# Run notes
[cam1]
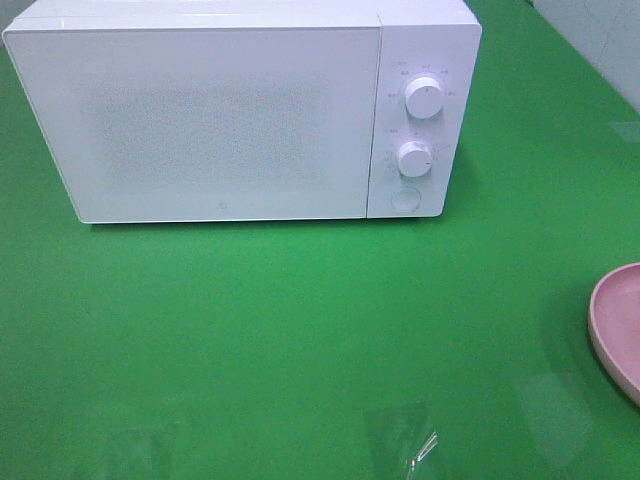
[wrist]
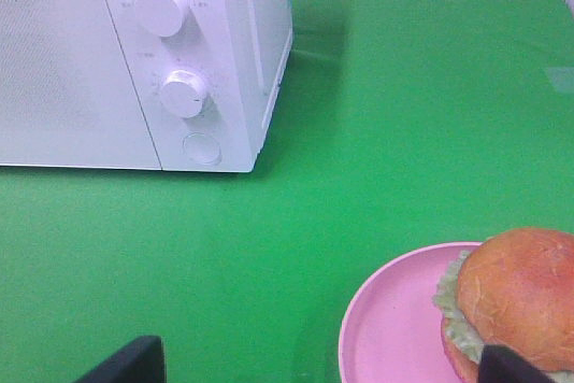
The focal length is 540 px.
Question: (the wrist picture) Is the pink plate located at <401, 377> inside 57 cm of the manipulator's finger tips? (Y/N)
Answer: Y

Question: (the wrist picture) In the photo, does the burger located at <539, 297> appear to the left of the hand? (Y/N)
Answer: N

